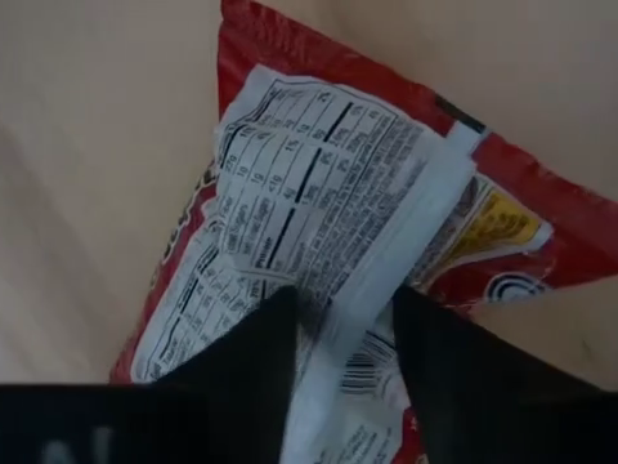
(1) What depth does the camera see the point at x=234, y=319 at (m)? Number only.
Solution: 0.111
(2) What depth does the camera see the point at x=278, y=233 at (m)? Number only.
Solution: 0.102
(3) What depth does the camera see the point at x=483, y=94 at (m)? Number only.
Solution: 0.130
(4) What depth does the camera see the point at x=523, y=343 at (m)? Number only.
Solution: 0.151
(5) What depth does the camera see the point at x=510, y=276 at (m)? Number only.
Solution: 0.102
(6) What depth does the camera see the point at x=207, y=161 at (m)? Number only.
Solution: 0.142
